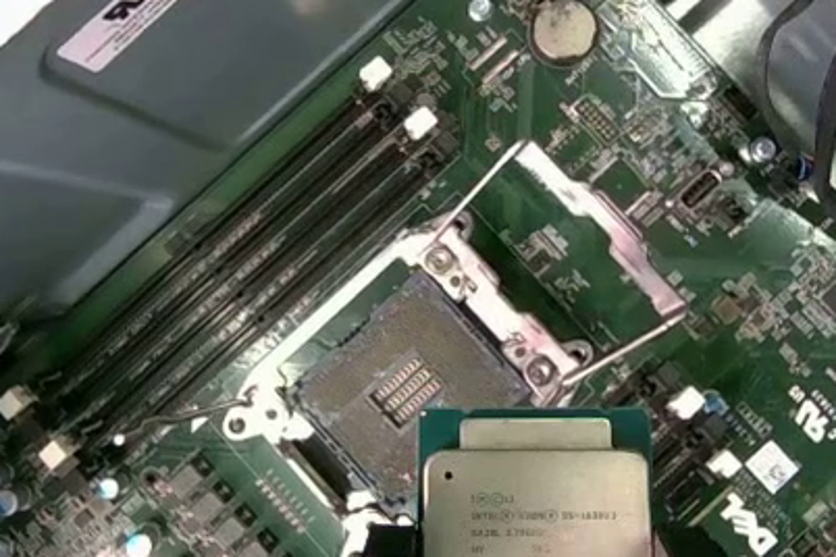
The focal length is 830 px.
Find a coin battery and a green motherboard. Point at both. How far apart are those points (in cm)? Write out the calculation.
Coin battery: pixel (560, 28), depth ≈ 26.1 cm
Green motherboard: pixel (810, 385), depth ≈ 25.8 cm
Offset across the image ≈ 13.8 cm
Depth offset = 26.1 − 25.8 = 0.3 cm
Total distance = √(offset across the image² + depth offset²) = √(13.8² + 0.3²) = 13.8 cm
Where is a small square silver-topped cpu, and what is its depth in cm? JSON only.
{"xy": [537, 539], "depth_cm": 14.4}
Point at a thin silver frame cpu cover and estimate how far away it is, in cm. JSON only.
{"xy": [612, 227], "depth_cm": 26.0}
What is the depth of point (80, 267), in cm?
25.4
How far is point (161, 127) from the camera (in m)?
0.209
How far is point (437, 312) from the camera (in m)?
0.257
